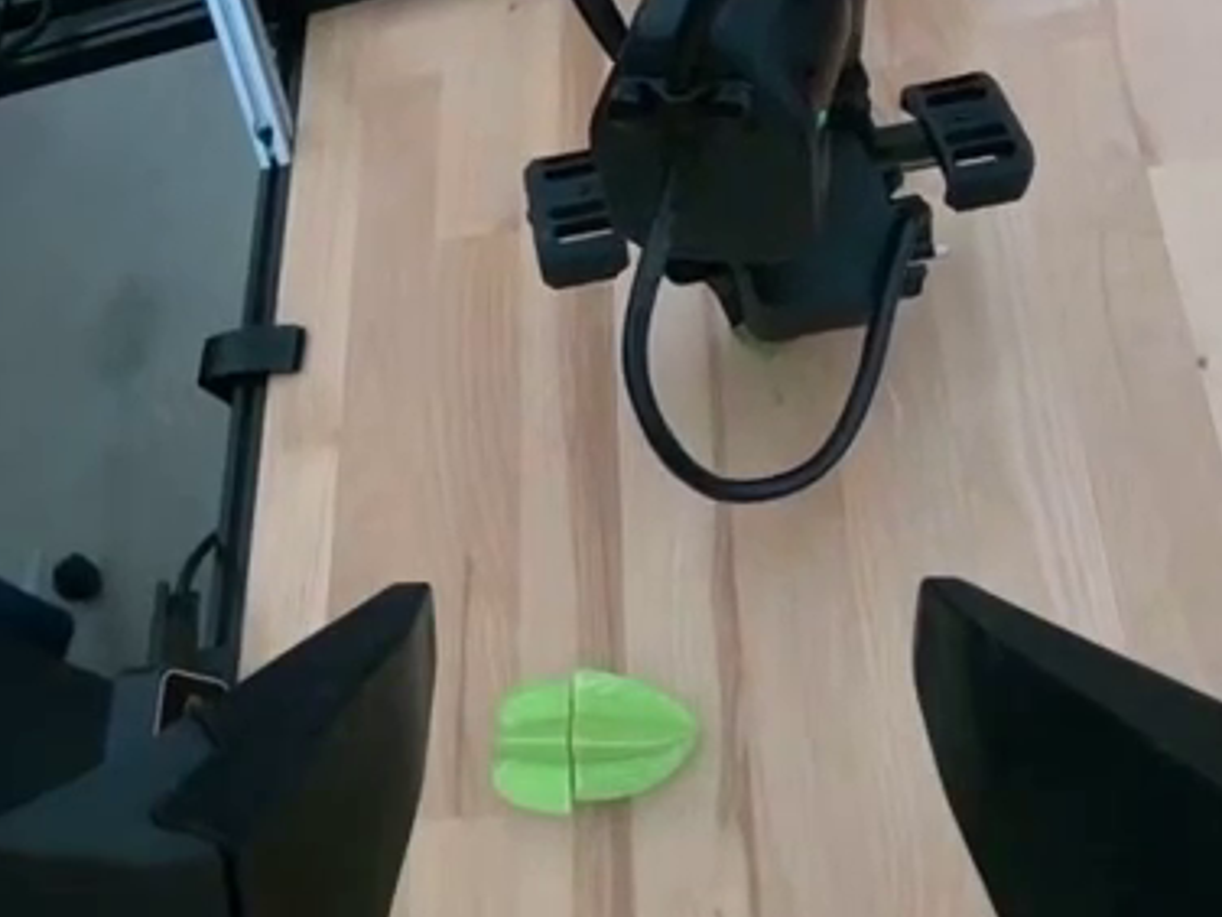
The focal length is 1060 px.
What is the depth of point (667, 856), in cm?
40.0
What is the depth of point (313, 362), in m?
0.538
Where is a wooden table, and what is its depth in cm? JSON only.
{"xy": [1087, 440], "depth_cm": 40.9}
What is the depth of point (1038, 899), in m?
0.082
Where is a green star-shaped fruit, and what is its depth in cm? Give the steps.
Location: (596, 739)
Opposite edges: (492, 761), (694, 712)
Size in pixels = √((694 - 492)² + (761 - 712)²) = 208 px
Actual size ≈ 7.8 cm
Distance = focal length · actual size / size in pixels = 1060 · 7.8 / 208 = 39.8 cm
